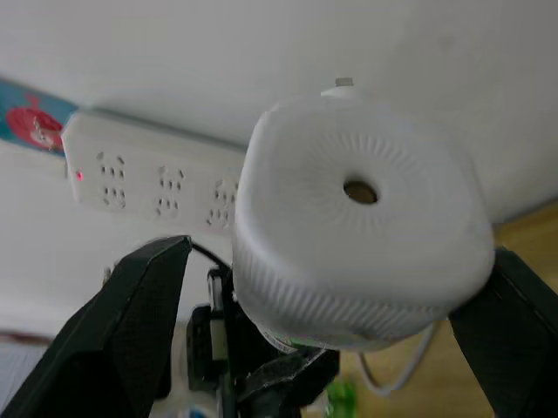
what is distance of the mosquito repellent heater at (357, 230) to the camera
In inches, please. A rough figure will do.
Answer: 3 in
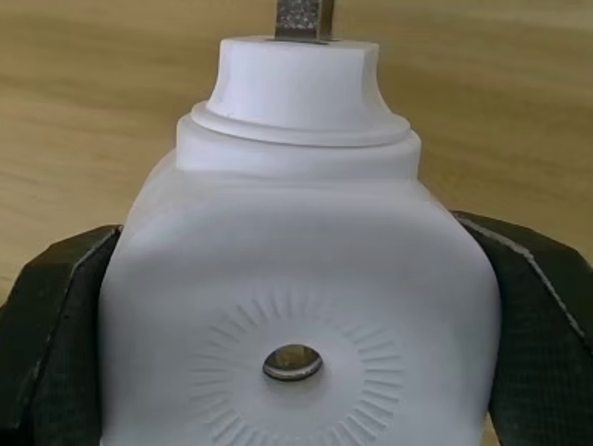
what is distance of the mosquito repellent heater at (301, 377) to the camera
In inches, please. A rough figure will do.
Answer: 3 in
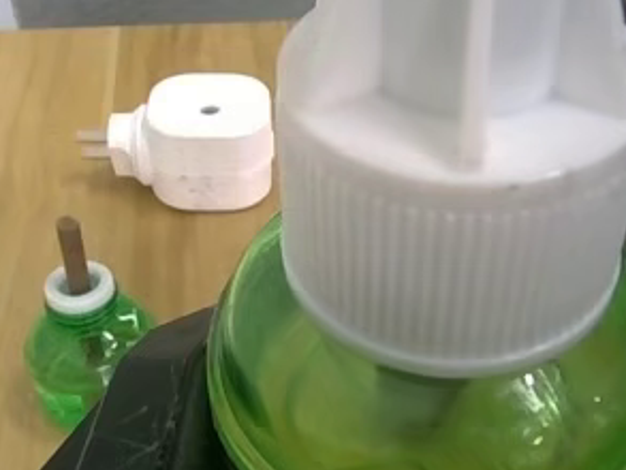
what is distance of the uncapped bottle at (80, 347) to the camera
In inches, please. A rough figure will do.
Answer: 10 in
